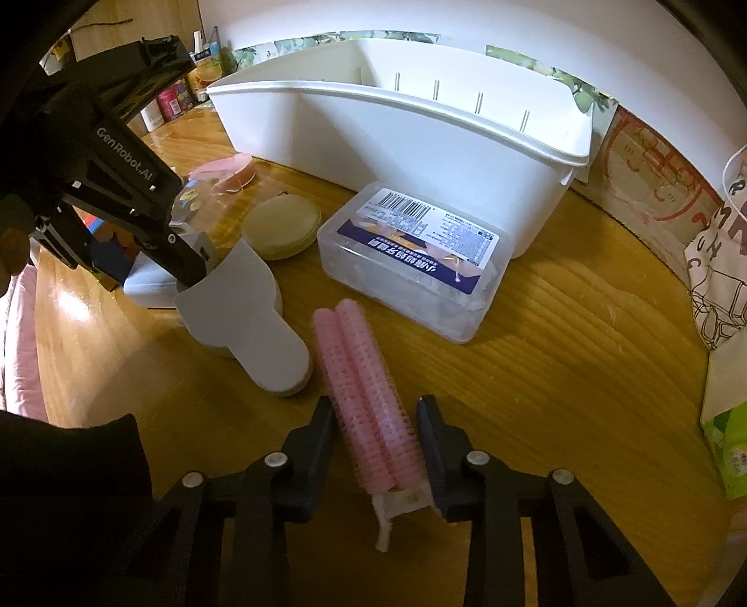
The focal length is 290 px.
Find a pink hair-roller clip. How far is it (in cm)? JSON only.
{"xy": [377, 428], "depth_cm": 10.6}
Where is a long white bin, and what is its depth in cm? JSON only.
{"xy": [483, 136], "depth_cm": 9.7}
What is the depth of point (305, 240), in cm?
15.8
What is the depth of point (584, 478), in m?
0.107
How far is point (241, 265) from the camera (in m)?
0.136
